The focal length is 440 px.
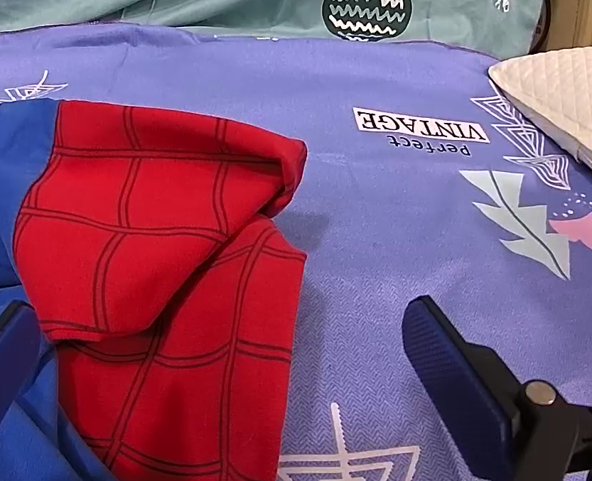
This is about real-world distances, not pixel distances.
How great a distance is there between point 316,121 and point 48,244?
31.9cm

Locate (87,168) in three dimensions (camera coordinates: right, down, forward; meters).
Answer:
(-0.113, -0.038, 0.218)

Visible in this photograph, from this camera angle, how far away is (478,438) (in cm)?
7.9

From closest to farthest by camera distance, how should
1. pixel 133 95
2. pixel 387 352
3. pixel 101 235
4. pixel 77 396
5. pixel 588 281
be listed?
pixel 77 396 → pixel 101 235 → pixel 387 352 → pixel 588 281 → pixel 133 95

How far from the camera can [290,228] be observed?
0.32 metres

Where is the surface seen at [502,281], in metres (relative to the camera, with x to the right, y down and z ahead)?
(0.154, 0.034, 0.299)

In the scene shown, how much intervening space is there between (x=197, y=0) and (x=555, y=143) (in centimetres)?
53.3

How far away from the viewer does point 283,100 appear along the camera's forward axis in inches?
17.74

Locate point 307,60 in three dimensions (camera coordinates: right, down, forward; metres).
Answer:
(0.019, -0.223, 0.513)

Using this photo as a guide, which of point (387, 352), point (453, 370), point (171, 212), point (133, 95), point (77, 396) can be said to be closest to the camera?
point (453, 370)

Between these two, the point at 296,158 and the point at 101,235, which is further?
the point at 296,158

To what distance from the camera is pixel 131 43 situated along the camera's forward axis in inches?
20.23

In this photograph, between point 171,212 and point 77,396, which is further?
point 171,212

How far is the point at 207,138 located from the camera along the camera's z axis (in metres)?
0.22

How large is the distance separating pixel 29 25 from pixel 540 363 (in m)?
0.73

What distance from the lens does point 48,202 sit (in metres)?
0.19

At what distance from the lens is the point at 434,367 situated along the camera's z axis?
103mm

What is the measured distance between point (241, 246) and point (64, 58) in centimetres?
45.4

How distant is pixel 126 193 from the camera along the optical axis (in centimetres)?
21.2

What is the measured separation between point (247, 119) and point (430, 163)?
190mm

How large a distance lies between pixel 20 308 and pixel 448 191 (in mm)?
369

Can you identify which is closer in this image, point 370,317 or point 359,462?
point 359,462

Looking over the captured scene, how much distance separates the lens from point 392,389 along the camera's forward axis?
0.22 metres
